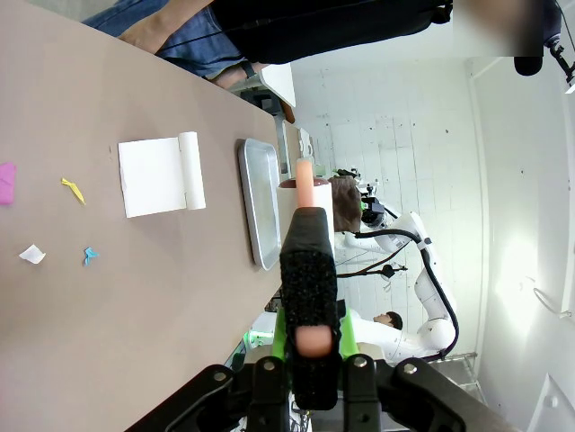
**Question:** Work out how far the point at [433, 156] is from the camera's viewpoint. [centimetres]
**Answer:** Looks like 330.6 cm.

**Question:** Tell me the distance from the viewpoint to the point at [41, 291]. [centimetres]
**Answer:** 25.8 cm or so.

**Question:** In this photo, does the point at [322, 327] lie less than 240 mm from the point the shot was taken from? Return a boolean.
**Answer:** true

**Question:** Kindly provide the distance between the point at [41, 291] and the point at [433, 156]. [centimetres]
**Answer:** I'd say 365.5 cm.

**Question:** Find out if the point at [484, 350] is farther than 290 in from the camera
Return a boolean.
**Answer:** false

